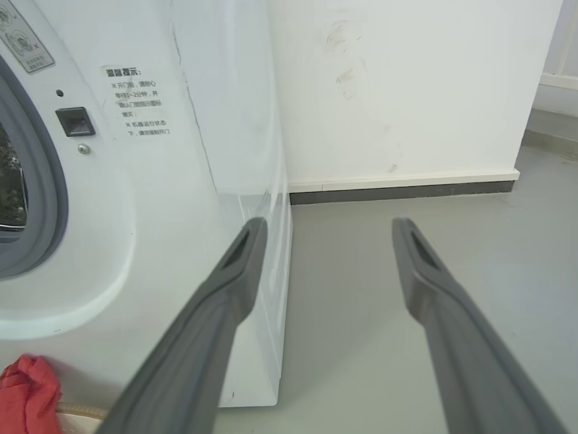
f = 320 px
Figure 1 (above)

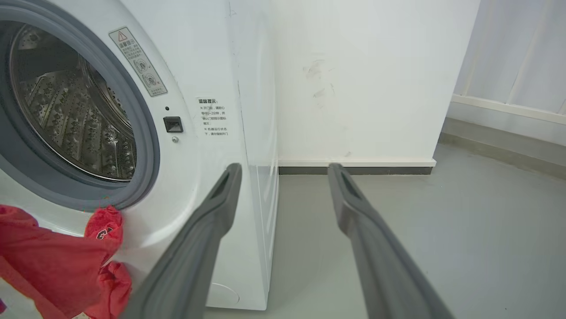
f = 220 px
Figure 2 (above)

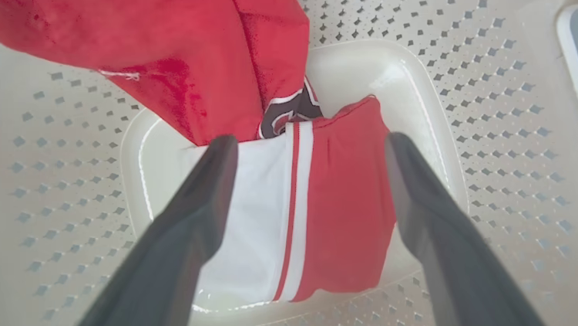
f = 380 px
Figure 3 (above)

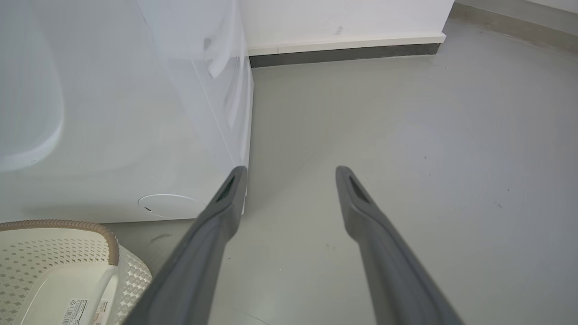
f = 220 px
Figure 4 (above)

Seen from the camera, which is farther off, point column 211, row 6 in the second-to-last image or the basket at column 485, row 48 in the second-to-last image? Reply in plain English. It would be the basket at column 485, row 48 in the second-to-last image.
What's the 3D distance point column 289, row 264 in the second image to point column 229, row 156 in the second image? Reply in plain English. They're about 47.5cm apart.
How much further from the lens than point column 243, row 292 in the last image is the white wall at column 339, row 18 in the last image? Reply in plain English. The white wall at column 339, row 18 in the last image is farther by 31.8cm.
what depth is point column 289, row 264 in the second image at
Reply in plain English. Around 63.7cm.
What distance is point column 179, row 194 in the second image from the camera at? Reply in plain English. The camera is 36.0cm from point column 179, row 194 in the second image.
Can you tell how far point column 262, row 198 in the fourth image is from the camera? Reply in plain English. Around 50.7cm.
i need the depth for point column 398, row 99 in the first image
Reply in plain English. Depth: 79.4cm.
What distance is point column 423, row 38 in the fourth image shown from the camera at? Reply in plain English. It's roughly 75.5cm from the lens.
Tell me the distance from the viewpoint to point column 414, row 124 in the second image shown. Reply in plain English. Around 87.8cm.
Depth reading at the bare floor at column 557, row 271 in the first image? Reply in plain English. The camera is 65.4cm from the bare floor at column 557, row 271 in the first image.
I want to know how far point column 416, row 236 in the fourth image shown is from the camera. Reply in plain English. It's 43.8cm away.
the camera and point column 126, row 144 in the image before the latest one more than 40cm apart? no
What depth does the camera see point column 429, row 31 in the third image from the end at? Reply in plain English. Point column 429, row 31 in the third image from the end sits about 72.4cm away.
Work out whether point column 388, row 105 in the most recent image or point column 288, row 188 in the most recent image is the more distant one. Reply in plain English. The farther one is point column 388, row 105 in the most recent image.
